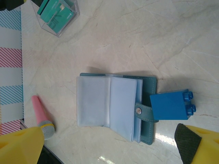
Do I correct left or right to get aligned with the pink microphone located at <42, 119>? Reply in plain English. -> The pink microphone located at <42, 119>? left.
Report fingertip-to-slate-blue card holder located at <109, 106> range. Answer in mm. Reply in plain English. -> Around 151 millimeters, I'd say.
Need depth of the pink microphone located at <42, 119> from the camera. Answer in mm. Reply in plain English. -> Estimated at 416 millimeters.
